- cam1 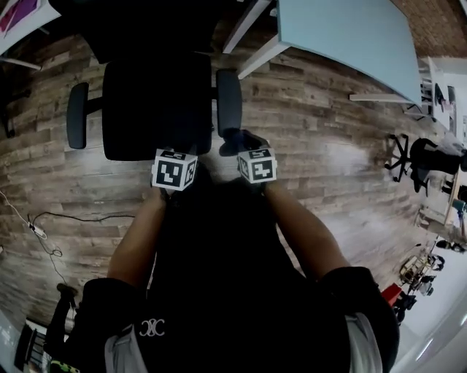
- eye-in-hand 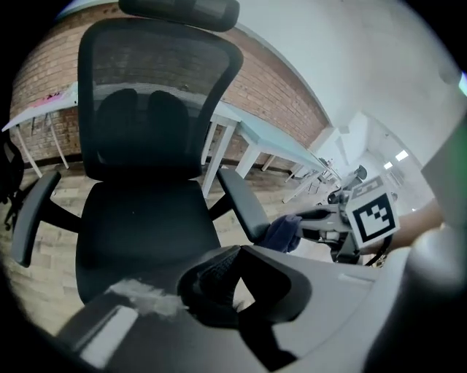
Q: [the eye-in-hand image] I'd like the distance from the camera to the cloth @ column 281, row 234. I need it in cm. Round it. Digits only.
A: 19
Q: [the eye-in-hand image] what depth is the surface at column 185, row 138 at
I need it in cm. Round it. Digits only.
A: 33
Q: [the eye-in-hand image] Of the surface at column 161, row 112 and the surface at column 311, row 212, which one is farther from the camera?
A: surface at column 161, row 112
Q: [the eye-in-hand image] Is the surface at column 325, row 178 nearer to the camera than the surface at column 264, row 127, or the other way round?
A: surface at column 264, row 127
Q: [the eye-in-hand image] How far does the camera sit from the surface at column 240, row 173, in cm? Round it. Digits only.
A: 62
